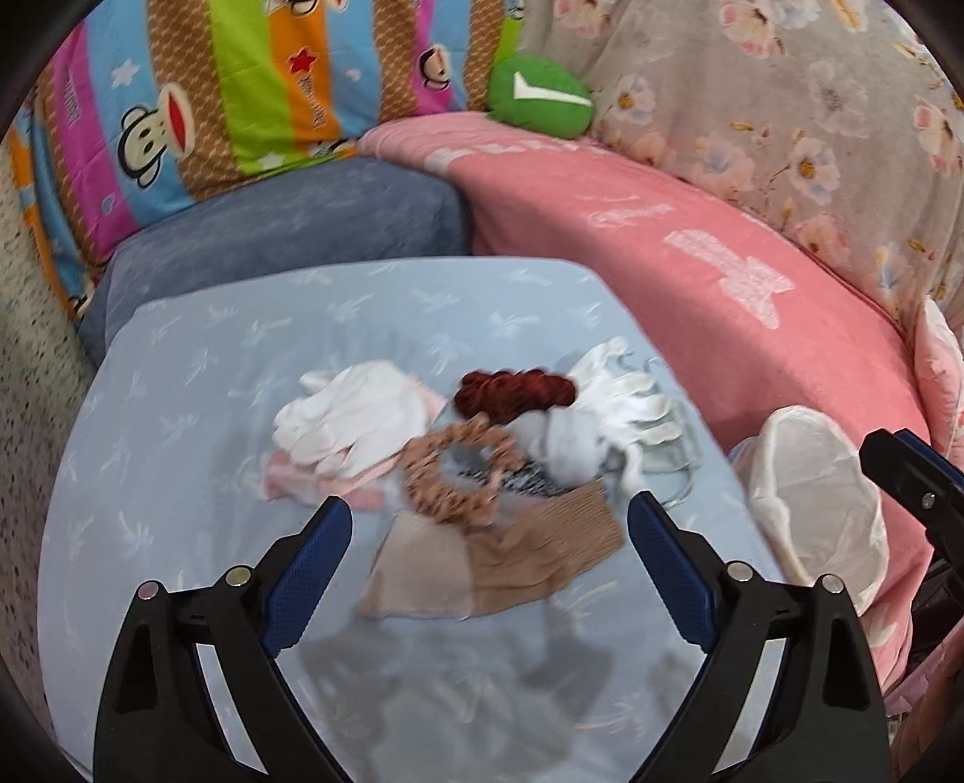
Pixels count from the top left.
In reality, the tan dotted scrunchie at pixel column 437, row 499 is 0.072 m wide.
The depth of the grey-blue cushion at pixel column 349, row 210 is 0.563 m.
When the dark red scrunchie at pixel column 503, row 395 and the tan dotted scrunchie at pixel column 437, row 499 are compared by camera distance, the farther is the dark red scrunchie.
